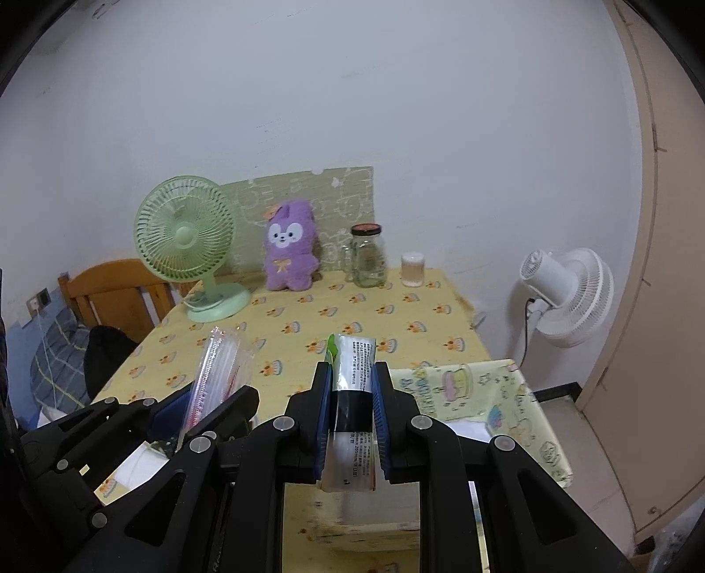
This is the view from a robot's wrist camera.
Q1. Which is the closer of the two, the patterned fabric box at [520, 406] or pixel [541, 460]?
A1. pixel [541, 460]

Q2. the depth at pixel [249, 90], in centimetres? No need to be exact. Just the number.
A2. 51

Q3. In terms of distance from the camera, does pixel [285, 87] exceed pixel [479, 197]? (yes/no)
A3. no

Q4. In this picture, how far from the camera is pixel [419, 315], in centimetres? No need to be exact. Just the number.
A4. 52

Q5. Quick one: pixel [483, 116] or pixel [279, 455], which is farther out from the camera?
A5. pixel [483, 116]

